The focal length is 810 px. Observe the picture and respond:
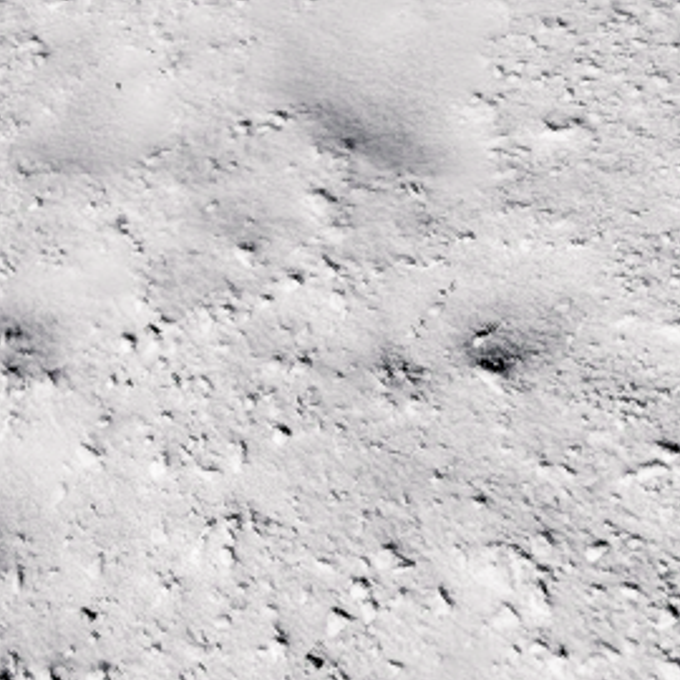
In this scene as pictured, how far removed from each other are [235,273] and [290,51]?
1.41 metres

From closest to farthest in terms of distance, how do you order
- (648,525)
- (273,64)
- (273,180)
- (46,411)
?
(648,525) → (46,411) → (273,180) → (273,64)

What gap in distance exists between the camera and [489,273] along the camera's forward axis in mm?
3407

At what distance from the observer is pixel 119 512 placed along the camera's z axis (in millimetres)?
3376

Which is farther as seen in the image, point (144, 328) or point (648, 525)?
point (144, 328)

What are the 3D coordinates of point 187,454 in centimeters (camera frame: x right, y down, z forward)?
(-66, 48, 340)

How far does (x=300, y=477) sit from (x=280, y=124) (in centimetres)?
189

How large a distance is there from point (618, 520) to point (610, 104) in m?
1.84

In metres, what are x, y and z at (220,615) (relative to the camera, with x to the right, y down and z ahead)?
(-0.46, 1.03, 3.07)

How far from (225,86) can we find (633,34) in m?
2.07

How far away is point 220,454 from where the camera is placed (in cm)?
336

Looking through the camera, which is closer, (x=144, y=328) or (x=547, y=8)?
(x=144, y=328)

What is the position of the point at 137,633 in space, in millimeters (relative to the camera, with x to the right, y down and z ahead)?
(-798, 1128, 3130)

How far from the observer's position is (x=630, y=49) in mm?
3731

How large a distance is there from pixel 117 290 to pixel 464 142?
182cm

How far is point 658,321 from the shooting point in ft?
10.3

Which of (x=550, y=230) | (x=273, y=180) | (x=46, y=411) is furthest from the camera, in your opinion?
(x=273, y=180)

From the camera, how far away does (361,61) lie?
416 cm

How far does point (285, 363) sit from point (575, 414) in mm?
1182

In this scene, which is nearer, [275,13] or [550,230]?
[550,230]

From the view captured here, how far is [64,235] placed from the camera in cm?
418

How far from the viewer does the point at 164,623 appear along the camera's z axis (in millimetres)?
3117

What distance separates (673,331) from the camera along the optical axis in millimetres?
3098
